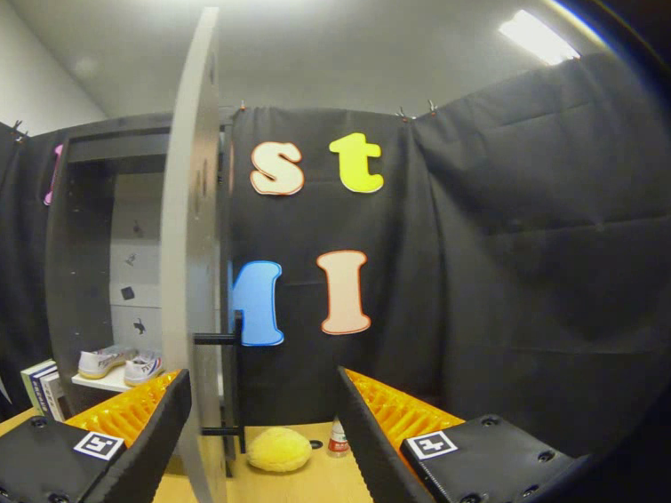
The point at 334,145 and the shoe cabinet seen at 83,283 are 87.4 cm apart.
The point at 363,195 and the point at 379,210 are 7.6 cm apart.
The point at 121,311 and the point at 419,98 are 223.9 cm apart.
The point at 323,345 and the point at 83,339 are 64.6 cm apart.
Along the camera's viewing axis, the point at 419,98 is 178.3 cm out.
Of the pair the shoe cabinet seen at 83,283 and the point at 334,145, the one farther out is the point at 334,145.
